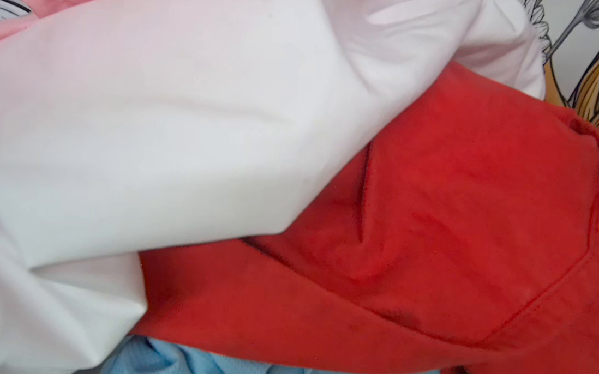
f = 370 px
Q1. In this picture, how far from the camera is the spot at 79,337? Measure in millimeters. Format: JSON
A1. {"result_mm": 106}

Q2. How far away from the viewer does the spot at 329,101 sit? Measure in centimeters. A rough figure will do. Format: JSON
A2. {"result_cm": 11}

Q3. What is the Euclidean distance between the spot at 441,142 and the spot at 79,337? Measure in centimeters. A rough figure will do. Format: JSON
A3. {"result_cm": 15}

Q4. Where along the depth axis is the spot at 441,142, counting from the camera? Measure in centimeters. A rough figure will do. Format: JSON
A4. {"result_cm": 16}

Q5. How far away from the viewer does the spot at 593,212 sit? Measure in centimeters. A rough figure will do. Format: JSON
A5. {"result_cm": 17}

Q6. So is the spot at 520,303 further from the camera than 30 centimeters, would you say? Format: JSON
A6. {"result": false}

